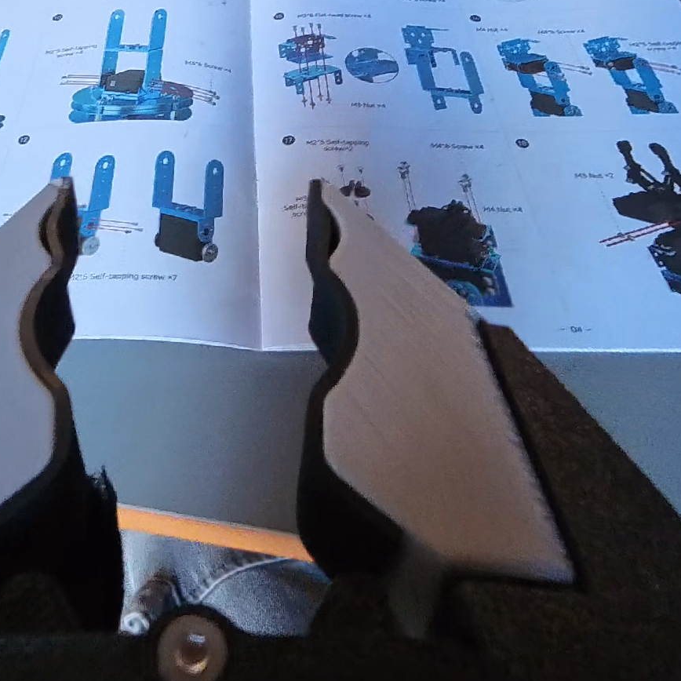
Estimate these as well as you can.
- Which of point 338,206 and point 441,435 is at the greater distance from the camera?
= point 338,206
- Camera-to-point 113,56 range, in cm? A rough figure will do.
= 26
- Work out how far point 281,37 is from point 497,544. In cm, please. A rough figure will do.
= 27
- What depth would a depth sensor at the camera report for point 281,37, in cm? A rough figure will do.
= 29
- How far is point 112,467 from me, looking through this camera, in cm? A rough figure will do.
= 19
